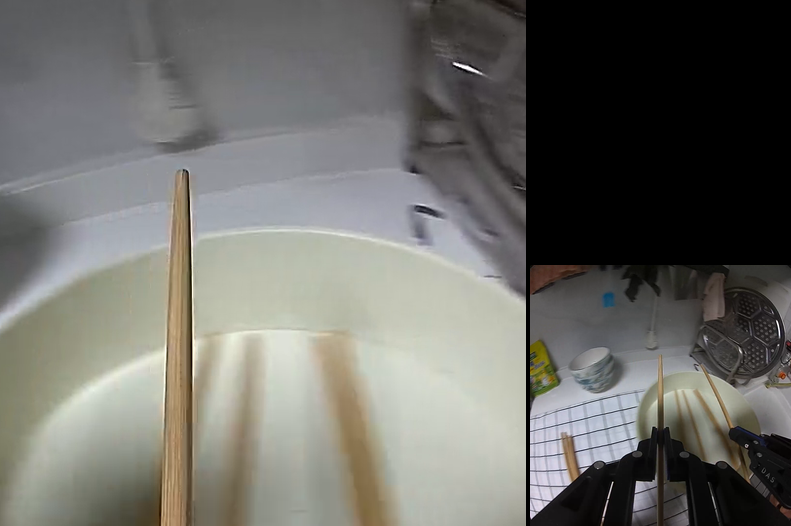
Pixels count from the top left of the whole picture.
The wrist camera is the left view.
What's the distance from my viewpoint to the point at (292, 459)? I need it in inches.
9.6in
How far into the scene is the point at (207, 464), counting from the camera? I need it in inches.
9.6in
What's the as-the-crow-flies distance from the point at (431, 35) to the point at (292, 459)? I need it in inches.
12.2in
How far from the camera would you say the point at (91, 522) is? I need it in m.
0.224m
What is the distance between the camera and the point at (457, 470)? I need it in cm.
23.4cm
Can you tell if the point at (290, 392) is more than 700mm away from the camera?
No
